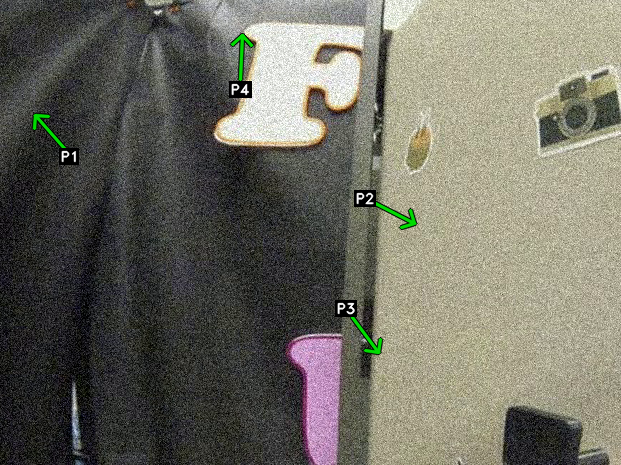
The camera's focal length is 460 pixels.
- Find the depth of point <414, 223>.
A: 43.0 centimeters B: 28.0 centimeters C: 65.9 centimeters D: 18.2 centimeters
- B
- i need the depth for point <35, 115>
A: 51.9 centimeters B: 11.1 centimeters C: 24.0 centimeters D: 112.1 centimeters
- A
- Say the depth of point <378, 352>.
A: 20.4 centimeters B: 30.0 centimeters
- B
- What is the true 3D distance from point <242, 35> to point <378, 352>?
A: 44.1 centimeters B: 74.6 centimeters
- B
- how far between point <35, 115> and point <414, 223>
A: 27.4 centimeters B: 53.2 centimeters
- B
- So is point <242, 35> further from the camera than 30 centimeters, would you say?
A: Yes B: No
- A
